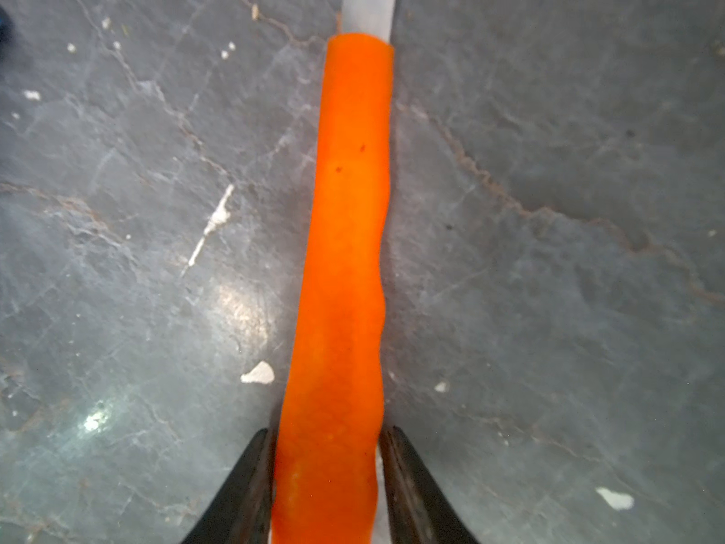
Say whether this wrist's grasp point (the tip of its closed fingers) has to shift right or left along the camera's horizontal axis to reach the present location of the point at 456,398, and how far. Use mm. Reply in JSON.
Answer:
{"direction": "right", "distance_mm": 38}

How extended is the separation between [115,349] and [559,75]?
0.143m

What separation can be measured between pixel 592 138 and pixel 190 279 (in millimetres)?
114

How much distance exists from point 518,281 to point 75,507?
0.164m

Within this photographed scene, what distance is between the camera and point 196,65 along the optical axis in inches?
2.96

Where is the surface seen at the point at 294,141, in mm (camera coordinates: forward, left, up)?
(80, 19, 33)

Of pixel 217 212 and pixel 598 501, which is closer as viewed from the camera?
pixel 217 212

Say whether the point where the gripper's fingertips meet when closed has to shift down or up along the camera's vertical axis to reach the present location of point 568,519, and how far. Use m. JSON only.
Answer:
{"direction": "down", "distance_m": 0.023}

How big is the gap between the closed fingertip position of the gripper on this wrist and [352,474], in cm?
1.8

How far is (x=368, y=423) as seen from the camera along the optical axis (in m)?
0.081

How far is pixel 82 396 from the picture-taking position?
90 mm

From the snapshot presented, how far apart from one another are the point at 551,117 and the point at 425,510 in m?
0.091

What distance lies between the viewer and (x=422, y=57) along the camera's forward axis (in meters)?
0.078

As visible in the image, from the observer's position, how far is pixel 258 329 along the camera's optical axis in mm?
89

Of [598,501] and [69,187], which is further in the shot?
[598,501]

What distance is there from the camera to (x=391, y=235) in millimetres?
86

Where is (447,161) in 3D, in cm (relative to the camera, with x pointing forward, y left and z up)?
(8.3, -2.1, 2.7)

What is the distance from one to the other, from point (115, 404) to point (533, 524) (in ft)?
0.460

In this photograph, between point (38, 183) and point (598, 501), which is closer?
point (38, 183)

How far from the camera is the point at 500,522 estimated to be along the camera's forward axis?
4.10 inches

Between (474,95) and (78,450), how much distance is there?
0.160 meters

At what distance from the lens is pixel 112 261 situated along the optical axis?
83 mm

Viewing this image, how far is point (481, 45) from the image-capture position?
0.256 ft

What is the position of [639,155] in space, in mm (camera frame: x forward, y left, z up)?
(85, -69, 27)

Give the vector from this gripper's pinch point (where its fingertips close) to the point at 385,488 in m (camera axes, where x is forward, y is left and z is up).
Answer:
(0.002, -0.017, -0.013)
